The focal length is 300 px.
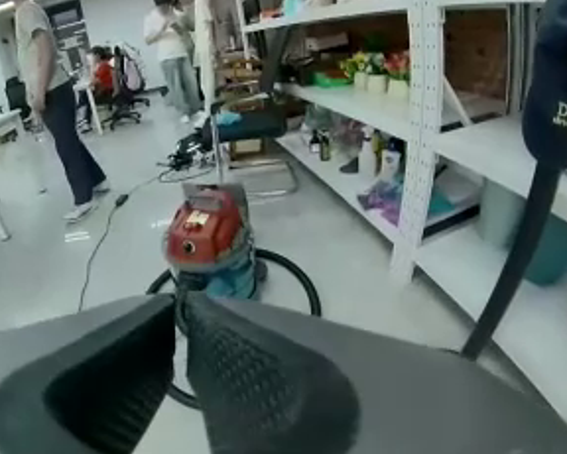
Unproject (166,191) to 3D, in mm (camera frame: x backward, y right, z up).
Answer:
(-2008, -824, 235)

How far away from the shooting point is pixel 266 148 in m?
2.54

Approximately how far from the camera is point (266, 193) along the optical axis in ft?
6.31

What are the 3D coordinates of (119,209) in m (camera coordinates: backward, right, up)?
(-1.813, -1.096, 0.083)

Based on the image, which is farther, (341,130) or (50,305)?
(341,130)

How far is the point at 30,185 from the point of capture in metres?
2.15

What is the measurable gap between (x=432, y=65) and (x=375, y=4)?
31.3 centimetres

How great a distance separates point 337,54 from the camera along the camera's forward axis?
196.6 cm

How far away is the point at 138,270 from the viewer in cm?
136.1

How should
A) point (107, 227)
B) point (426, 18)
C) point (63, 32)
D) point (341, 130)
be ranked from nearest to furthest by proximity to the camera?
1. point (426, 18)
2. point (107, 227)
3. point (341, 130)
4. point (63, 32)

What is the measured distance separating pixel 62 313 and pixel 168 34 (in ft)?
10.59

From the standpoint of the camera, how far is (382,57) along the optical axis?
134.3 centimetres

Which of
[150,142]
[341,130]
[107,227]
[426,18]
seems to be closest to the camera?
[426,18]

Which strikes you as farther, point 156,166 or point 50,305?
point 156,166

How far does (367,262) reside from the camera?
1.42 m

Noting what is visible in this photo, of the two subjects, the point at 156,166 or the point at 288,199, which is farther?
the point at 156,166

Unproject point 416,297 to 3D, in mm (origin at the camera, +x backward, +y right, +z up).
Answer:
(-1241, 529, -287)

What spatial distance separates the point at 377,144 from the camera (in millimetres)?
1533

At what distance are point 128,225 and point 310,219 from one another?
42.31 inches

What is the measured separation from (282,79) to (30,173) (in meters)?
2.81

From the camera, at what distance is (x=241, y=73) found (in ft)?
6.76

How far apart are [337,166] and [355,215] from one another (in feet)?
1.01

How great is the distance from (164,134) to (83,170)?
165.5 cm
